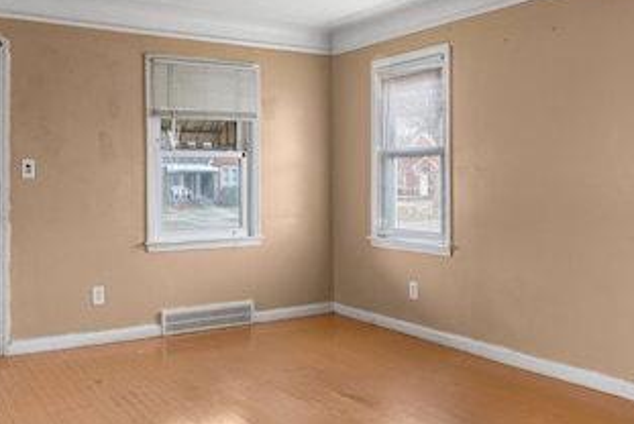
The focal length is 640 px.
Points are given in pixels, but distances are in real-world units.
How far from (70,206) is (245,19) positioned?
2.09 meters

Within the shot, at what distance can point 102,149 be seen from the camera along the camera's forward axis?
15.4ft

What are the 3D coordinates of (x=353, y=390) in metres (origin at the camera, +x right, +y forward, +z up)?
(0.20, 3.86, -1.06)

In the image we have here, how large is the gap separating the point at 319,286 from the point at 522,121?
2.41 m

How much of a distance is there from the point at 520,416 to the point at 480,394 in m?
0.37

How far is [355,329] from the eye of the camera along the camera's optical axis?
17.6 ft

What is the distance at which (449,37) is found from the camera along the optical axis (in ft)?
15.9

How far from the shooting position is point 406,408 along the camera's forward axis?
11.7 feet

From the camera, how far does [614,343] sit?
390 cm

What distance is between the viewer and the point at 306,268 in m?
5.86

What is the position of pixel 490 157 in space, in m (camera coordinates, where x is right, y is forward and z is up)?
(1.16, 4.58, 0.37)

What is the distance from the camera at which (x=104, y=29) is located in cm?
469

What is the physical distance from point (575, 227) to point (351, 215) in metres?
2.10

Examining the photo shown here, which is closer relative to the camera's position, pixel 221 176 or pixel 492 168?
pixel 492 168

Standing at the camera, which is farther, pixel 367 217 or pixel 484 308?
pixel 367 217

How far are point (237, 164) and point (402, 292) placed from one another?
1.73 meters

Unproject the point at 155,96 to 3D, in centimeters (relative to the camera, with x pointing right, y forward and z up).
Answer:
(-127, 492, 90)

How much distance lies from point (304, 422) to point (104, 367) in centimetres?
155

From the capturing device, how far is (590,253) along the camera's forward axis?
4.02 metres

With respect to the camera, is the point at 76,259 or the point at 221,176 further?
the point at 221,176

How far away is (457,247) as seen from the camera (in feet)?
15.8
